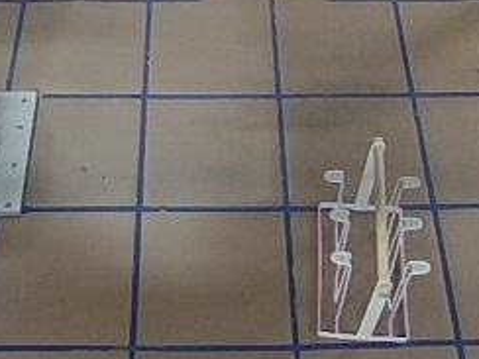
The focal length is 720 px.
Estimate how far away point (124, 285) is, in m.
1.113
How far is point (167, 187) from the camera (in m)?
1.194
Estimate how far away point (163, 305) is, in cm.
109.4
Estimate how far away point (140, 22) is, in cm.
139.1
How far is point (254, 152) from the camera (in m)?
1.236
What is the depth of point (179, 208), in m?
1.179
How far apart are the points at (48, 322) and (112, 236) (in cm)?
17.1
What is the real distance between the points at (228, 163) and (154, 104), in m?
0.187
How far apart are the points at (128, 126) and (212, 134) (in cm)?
14.8
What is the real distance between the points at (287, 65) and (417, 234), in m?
0.407
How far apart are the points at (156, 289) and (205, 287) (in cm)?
7.5
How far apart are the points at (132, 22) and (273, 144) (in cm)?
39.1
